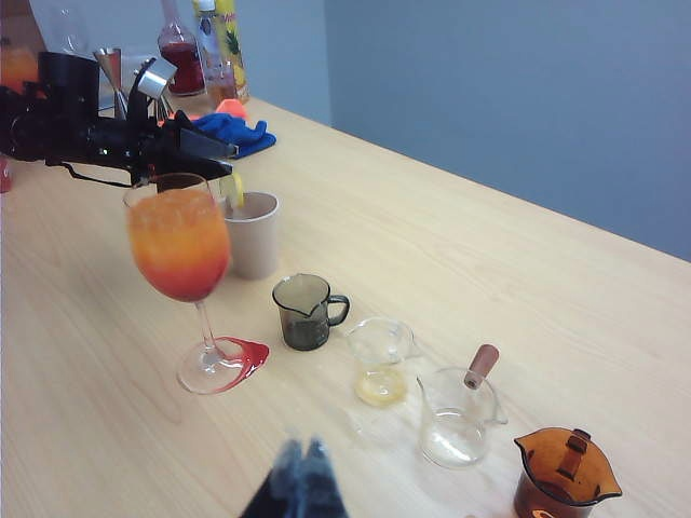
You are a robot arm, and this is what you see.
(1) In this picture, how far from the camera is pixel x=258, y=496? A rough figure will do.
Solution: 39 centimeters
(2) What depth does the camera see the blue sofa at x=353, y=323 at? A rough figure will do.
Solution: I don't see any blue sofa in this image.
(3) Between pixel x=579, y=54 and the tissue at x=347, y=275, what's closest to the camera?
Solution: This image doesn't seem to have a tissue in it.
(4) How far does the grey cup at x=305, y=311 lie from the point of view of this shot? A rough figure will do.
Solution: 49 centimeters
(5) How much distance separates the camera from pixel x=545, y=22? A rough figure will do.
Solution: 153 centimeters
